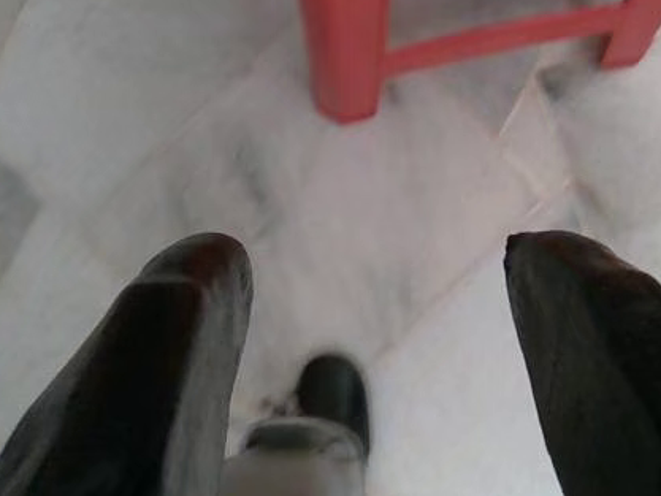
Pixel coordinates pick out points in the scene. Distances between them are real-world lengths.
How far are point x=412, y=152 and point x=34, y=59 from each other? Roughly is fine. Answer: About 425 millimeters.
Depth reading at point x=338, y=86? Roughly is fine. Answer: About 535 millimeters.
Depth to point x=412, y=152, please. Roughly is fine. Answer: About 638 millimeters.
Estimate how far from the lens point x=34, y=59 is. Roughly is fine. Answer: About 699 millimeters.
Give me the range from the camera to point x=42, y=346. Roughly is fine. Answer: About 682 millimeters.
